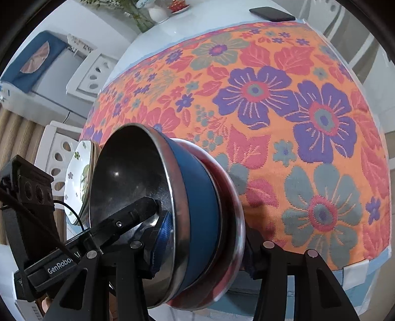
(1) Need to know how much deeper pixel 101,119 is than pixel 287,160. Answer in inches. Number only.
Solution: 9.5
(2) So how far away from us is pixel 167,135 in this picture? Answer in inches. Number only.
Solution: 8.8
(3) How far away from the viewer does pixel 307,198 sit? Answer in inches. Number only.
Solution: 4.6
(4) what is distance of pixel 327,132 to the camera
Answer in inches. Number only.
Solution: 4.8
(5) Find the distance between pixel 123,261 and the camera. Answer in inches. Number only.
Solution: 2.2
